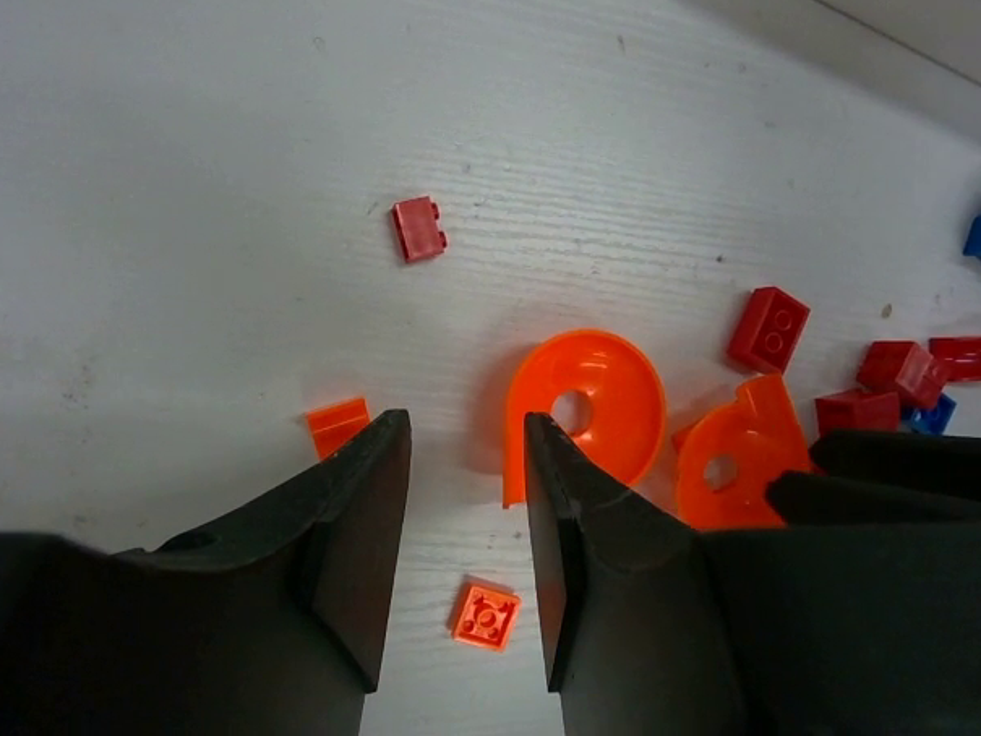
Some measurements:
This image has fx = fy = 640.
Input: Would pushing the small blue brick @ (x=923, y=420) to the right, as seen from the camera, move it toward the small orange brick @ (x=487, y=615)?
Output: no
Input: If a person described the small orange brick @ (x=487, y=615) as being to the left of the small blue brick @ (x=923, y=420) here, did they get it right?
Output: yes
Input: Taking image rows numbered from the bottom, is the row of the small orange brick @ (x=487, y=615) minus the row of the small blue brick @ (x=923, y=420) negative or positive?
Output: negative
